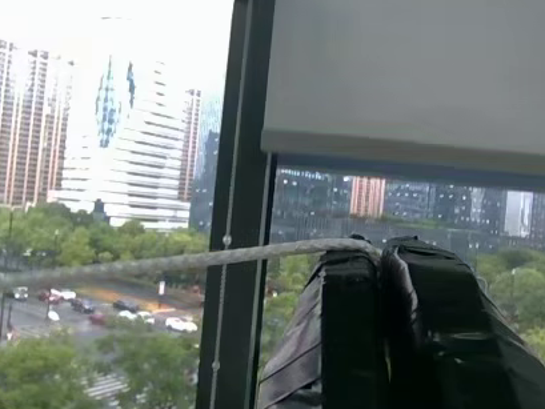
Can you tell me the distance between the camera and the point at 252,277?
26.16 inches

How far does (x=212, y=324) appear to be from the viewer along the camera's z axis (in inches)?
27.05

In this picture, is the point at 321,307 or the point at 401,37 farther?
the point at 401,37

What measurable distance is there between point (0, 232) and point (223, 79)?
0.414 m

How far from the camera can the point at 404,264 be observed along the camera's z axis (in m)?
0.074

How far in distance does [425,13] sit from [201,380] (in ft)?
1.794

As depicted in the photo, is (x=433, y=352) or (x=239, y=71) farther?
(x=239, y=71)

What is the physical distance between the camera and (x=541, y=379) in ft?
0.198

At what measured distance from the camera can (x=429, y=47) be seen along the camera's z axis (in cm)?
63.5

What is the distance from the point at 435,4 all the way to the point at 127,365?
0.656 m

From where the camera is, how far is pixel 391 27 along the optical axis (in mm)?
642

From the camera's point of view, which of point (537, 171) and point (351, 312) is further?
point (537, 171)

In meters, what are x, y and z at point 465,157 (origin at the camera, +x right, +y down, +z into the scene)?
(0.236, -0.057, 0.629)

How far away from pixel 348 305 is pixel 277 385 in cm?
1.4

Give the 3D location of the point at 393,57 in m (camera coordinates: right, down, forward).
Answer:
(0.149, -0.181, 0.642)

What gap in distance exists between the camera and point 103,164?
0.813 meters

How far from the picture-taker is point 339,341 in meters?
0.065

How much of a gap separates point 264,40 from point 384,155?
8.29 inches

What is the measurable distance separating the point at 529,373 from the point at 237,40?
2.271 feet

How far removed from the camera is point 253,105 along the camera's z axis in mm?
688

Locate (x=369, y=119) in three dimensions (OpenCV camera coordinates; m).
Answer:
(0.121, -0.106, 0.649)
